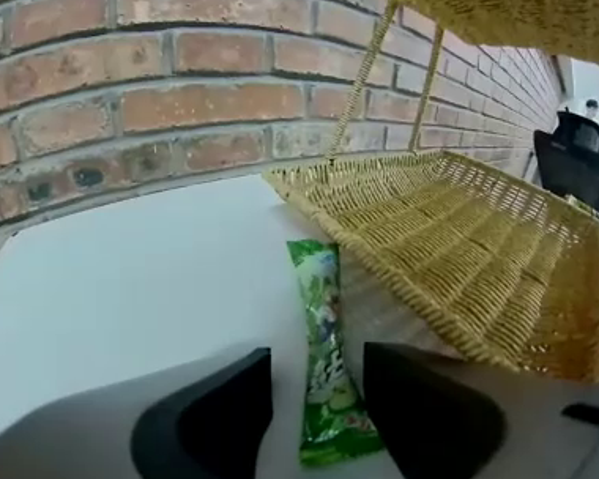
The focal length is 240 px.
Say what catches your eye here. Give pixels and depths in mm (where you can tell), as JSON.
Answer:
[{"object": "green sachet", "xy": [320, 297]}, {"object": "white table", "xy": [114, 284], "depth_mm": 151}]

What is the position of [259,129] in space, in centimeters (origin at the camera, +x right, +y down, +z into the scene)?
(-5.5, -14.6, 29.9)

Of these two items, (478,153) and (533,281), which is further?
(478,153)

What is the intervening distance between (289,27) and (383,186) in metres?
0.239

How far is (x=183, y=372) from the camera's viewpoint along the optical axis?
10.9 centimetres

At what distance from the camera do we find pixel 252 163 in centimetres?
31.9

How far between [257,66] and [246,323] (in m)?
0.288

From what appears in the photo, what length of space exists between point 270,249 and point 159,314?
3.62 inches

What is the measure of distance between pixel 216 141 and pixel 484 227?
31.2cm

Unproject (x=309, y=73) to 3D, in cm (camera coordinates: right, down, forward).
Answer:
(1.1, -23.1, 28.9)

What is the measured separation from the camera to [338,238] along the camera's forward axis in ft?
0.361

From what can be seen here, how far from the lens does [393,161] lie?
0.240 metres

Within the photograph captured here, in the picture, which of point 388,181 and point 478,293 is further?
point 388,181

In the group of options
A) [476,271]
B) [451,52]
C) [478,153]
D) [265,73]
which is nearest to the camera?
[476,271]

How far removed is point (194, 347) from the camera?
12.0 cm

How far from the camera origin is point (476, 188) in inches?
9.16

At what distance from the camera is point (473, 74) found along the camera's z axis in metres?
0.477

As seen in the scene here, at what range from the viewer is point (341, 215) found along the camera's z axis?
189mm
